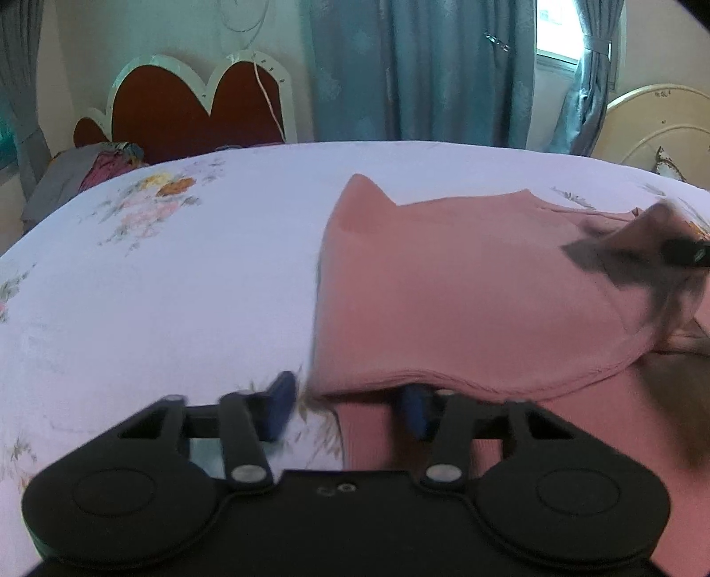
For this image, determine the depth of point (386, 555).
4.1 cm
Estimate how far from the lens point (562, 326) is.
16.4 cm
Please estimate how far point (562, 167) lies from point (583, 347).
38.2 cm
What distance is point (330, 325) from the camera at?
17.0 cm
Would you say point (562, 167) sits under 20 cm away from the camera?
no
